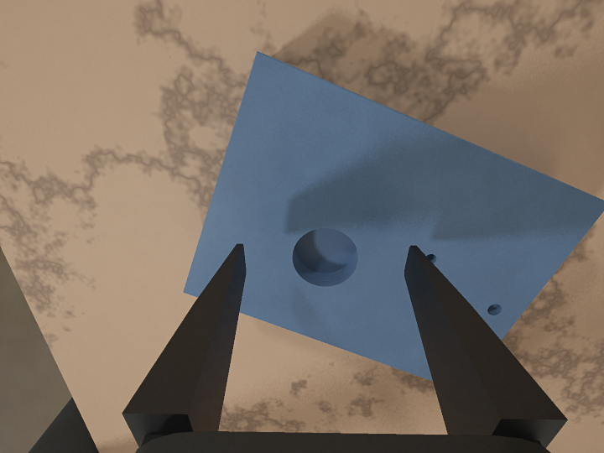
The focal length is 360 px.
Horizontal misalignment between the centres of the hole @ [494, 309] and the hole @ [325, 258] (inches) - 4 inches
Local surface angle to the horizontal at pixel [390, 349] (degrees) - 0 degrees
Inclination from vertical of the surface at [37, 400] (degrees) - 0 degrees
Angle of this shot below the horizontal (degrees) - 67 degrees
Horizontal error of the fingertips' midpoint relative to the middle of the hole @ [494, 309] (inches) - 4 inches
